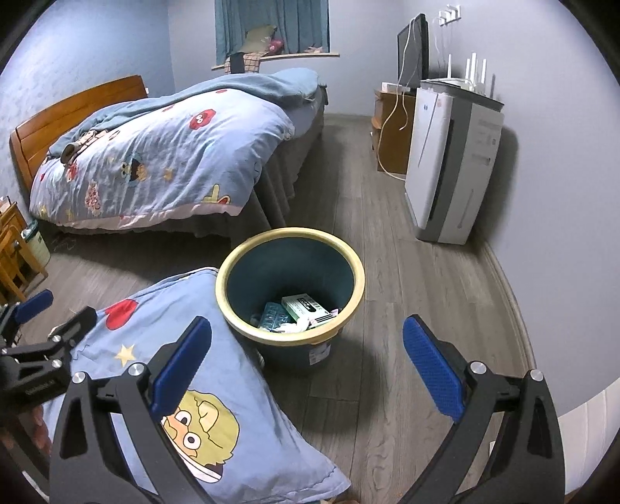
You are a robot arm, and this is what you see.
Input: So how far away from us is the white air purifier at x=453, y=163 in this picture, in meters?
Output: Estimated at 0.64 m.
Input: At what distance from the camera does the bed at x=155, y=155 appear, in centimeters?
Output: Looks like 55 cm.
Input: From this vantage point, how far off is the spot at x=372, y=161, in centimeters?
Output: 150 cm or so.
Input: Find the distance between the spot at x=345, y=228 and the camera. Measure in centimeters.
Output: 95 cm.
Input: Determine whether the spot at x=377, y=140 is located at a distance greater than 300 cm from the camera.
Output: No
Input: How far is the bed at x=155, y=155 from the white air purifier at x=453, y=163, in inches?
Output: Estimated: 37 in.
